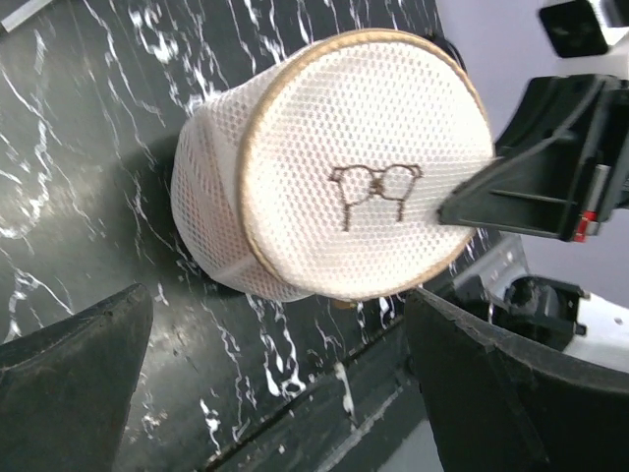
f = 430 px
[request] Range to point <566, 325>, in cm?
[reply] Roughly 46.5 cm from the viewpoint.
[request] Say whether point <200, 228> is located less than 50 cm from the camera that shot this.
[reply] yes
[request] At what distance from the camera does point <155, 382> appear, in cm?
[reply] Looks like 29.4 cm.
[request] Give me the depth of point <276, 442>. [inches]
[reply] Close to 14.3 in.
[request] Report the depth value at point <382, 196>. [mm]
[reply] Estimated at 249 mm.
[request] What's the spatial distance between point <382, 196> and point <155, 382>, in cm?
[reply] Close to 20.4 cm.
